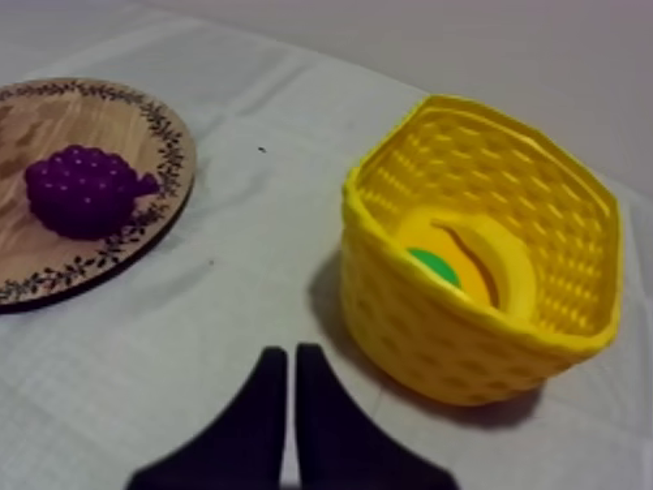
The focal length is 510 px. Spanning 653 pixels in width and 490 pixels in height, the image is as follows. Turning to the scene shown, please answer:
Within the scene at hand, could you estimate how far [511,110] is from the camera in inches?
23.23

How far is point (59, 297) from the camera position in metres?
0.29

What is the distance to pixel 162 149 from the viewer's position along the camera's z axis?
1.346 feet

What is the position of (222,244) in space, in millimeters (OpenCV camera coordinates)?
(-75, 0, 362)

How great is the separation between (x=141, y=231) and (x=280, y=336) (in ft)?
0.41

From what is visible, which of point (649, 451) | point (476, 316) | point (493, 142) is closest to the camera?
point (476, 316)

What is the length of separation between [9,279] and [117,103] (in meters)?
0.23

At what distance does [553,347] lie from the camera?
0.23 metres

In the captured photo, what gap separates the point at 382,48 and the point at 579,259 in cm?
38.1

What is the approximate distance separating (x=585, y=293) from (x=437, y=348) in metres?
0.14

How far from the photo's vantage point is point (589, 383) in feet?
1.12

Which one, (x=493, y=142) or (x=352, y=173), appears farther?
(x=493, y=142)

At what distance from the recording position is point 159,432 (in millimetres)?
253

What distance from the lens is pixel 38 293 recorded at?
0.928 ft

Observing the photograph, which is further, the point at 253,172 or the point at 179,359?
the point at 253,172

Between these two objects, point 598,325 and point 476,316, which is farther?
point 598,325

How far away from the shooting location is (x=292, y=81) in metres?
0.56

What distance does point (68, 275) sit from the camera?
29.9cm

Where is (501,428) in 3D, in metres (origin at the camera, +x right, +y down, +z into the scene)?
(0.114, 0.119, 0.302)

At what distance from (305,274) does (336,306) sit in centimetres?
3.4

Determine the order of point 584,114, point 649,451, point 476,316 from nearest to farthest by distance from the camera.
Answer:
point 476,316, point 649,451, point 584,114

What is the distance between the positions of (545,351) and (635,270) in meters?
0.32

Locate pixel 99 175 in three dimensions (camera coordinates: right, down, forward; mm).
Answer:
(-153, -47, 316)
